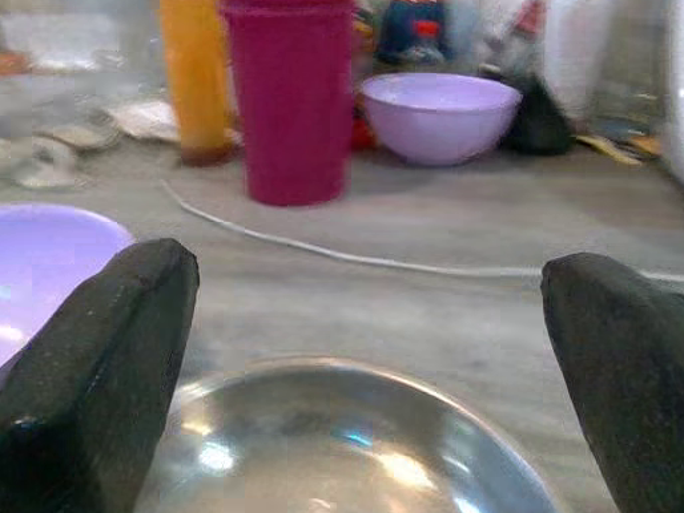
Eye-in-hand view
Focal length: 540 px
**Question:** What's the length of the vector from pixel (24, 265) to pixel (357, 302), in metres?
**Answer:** 0.175 metres.

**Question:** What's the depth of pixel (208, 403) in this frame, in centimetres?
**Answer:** 20.7 centimetres.

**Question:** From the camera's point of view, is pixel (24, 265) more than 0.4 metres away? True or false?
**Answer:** False.

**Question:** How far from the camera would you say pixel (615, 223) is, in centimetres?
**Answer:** 39.4 centimetres.

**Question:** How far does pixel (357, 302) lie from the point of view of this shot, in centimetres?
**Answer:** 31.3 centimetres.

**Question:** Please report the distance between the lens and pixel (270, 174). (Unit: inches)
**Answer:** 16.3 inches.

